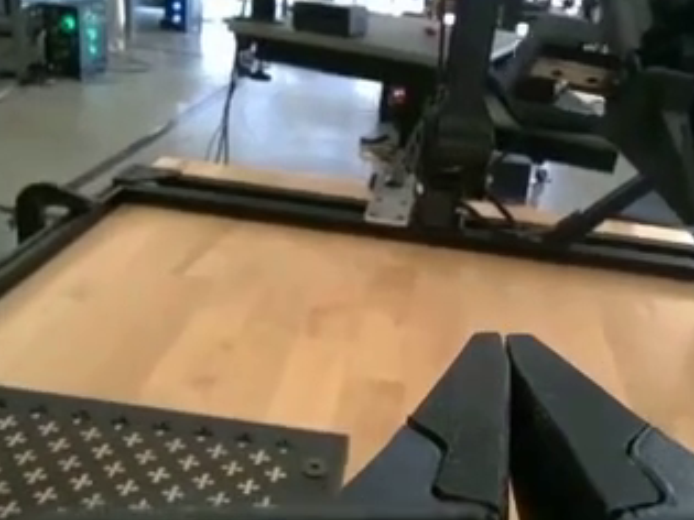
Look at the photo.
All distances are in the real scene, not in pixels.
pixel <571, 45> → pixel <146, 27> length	252 inches
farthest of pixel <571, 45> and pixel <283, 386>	Pixel <283, 386>
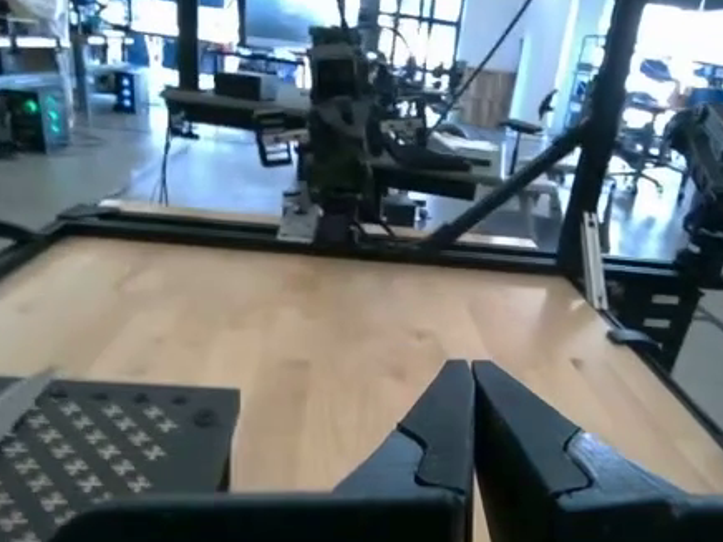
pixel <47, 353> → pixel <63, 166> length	178 inches
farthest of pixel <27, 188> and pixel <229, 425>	Pixel <27, 188>
